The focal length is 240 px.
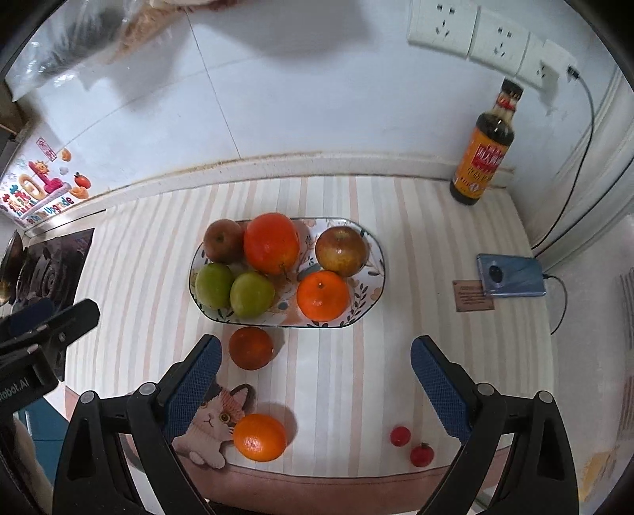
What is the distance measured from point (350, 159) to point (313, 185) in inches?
3.15

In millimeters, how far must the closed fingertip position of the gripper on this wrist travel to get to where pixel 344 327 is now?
188

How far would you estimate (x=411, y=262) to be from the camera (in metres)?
0.339

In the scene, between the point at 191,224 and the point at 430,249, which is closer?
the point at 430,249

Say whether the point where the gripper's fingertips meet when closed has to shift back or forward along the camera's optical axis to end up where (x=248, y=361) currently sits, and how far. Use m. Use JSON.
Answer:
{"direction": "forward", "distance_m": 0.130}

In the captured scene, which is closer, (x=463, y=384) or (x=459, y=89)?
(x=463, y=384)

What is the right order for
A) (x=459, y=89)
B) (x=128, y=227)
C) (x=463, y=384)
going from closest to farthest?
1. (x=463, y=384)
2. (x=459, y=89)
3. (x=128, y=227)

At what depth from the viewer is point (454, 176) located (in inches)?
14.22

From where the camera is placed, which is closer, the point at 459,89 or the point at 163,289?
the point at 459,89

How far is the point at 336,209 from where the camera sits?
1.261 ft

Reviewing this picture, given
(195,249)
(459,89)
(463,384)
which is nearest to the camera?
(463,384)

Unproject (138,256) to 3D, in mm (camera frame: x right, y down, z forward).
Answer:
(-343, -25, 384)

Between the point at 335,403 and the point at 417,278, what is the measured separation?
20.3 centimetres

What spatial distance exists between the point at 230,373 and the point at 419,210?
38.0cm

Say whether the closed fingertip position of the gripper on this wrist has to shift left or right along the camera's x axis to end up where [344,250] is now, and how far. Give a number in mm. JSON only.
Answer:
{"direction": "right", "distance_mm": 34}

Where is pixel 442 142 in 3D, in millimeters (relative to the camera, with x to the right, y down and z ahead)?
(214, -215, 333)

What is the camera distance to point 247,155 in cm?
38.6

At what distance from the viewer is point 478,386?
0.064 m

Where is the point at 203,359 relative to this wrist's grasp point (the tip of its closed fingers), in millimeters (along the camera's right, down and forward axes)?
(-48, 1, -40)

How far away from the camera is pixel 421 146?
13.77 inches

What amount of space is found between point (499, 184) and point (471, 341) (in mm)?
343

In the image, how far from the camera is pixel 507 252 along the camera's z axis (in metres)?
0.331

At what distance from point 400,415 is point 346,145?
0.409 meters

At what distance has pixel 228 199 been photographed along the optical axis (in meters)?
0.413

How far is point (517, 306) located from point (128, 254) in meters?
0.716

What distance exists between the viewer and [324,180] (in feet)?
1.349

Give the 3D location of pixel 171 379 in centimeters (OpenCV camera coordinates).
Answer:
(-5.2, 4.0, 7.1)
